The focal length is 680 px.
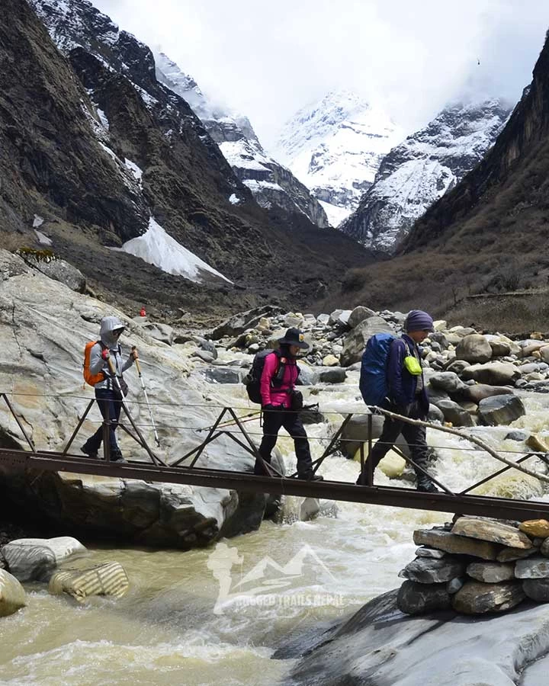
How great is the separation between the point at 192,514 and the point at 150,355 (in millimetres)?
3916

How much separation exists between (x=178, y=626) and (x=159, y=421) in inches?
149

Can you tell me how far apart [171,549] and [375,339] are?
4.45m

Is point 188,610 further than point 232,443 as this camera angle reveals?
No

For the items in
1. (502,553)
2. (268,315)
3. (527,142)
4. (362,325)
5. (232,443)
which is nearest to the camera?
(502,553)

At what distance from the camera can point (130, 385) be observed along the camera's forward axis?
1098 centimetres

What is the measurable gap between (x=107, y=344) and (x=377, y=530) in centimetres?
480

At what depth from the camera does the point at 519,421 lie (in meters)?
14.7

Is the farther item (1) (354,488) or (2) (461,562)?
(1) (354,488)

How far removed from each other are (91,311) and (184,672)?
7949mm

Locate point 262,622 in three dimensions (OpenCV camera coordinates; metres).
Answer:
(-0.12, 2.93, 7.10)

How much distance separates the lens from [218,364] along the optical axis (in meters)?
22.5

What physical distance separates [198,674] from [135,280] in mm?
74402

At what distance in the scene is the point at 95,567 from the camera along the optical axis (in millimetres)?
7980

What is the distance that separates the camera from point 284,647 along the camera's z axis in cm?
637

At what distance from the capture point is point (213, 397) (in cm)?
1218

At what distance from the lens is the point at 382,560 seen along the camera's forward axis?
348 inches

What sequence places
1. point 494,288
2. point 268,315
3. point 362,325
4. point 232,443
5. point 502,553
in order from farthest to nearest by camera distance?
point 268,315 → point 494,288 → point 362,325 → point 232,443 → point 502,553

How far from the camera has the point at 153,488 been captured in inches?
345

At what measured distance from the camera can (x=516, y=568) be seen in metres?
4.85

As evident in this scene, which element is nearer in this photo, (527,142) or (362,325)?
(362,325)

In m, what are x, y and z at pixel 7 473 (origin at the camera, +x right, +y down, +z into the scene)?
(-3.63, 1.77, 9.20)

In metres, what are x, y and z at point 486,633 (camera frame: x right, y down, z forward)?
(1.34, 1.85, 4.30)
